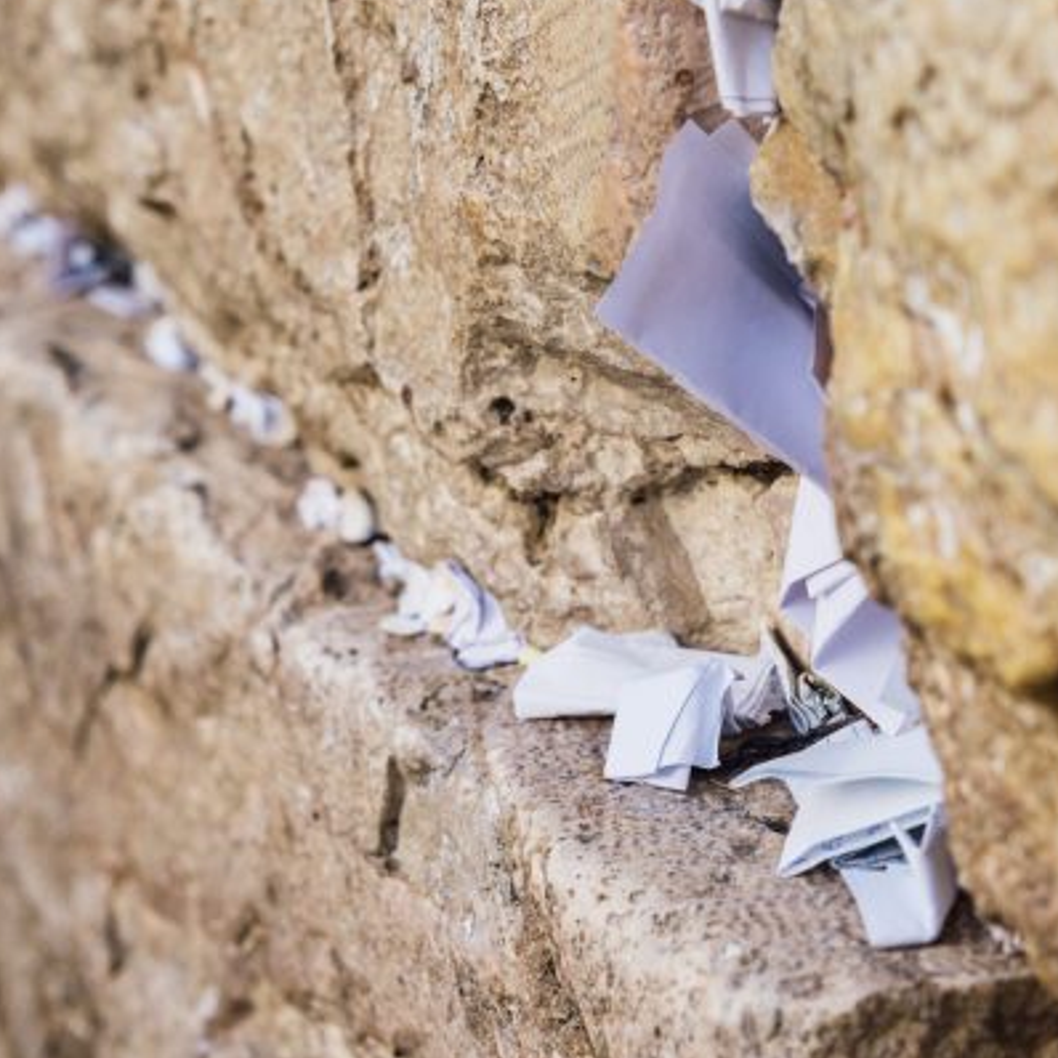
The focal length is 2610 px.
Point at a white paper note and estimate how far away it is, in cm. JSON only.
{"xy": [851, 790], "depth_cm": 63.5}
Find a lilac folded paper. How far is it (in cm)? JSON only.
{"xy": [724, 299], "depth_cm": 64.0}
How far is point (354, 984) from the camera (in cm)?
76.6
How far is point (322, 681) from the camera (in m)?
0.760
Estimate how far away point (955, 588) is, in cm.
54.1
